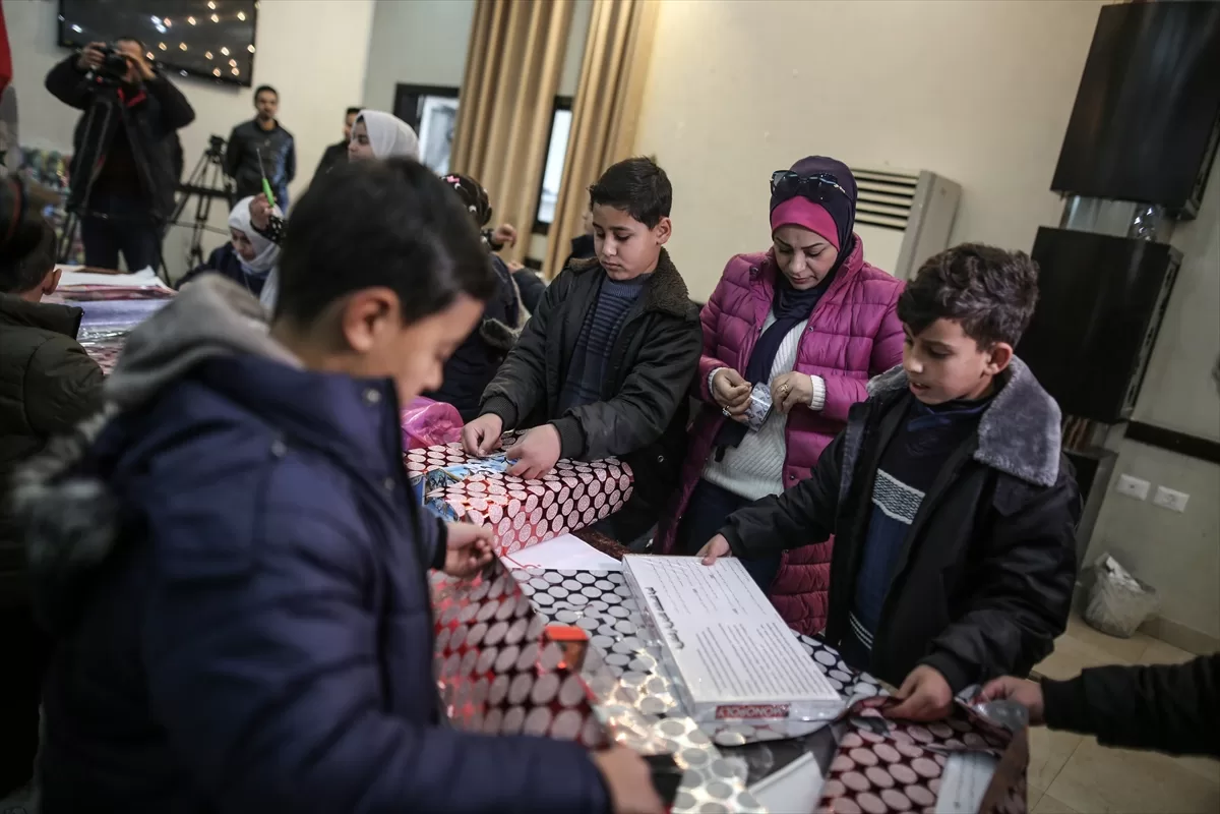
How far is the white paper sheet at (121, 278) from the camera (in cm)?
252.3
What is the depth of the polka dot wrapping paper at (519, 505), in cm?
128.8
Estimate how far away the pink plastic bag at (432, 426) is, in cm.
158.4
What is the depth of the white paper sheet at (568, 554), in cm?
121.2
